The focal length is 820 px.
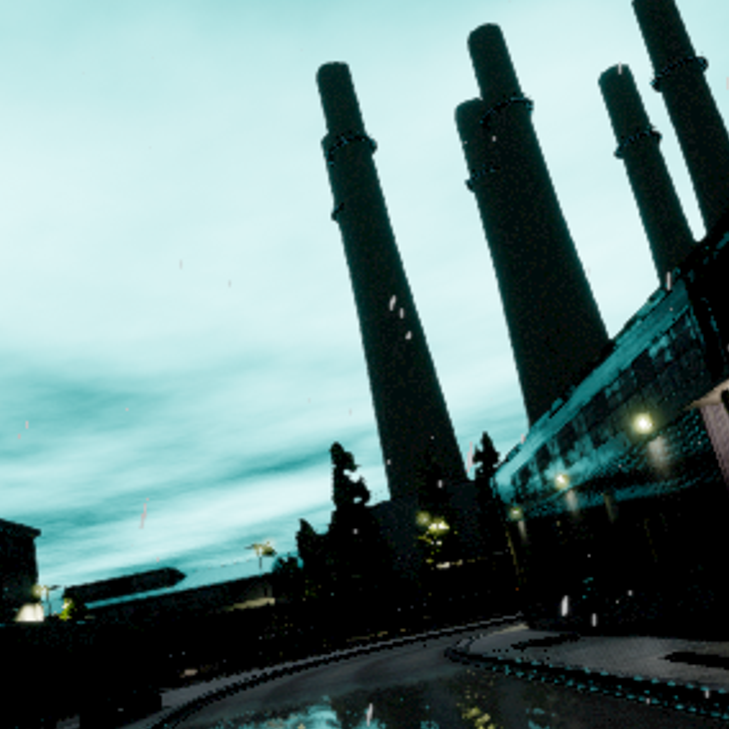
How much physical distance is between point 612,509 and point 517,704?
1011cm

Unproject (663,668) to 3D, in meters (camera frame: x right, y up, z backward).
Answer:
(5.89, -6.28, -17.05)

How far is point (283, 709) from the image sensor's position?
2544cm

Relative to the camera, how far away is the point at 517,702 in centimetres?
1787

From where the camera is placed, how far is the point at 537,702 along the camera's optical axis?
17.3m

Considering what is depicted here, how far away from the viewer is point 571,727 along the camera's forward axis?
539 inches

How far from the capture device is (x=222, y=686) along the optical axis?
40.4m

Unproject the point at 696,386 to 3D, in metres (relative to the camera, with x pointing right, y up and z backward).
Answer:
(7.12, -0.67, -19.17)

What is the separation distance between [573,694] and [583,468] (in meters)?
11.6

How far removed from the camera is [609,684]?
17524 millimetres

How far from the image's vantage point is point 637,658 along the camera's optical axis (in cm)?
1973

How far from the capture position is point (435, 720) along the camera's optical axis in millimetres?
17275

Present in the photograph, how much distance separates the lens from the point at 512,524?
4158 cm

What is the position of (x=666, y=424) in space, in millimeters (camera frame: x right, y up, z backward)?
(7190, -1677, -21173)
